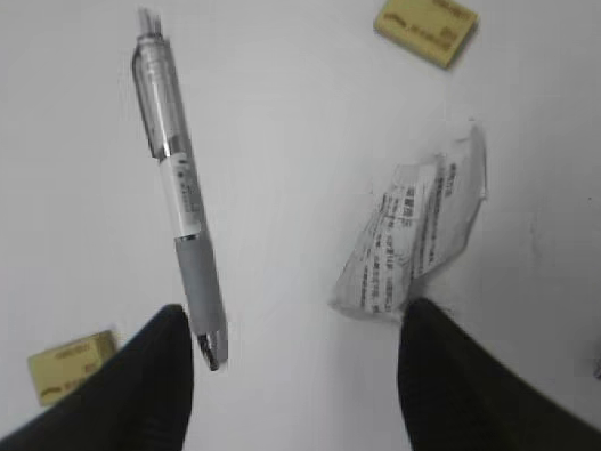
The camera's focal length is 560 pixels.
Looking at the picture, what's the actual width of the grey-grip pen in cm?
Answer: 1.4 cm
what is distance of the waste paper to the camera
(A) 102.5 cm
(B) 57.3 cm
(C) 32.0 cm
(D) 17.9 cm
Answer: (D) 17.9 cm
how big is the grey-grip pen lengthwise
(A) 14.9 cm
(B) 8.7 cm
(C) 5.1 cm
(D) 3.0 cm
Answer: (A) 14.9 cm
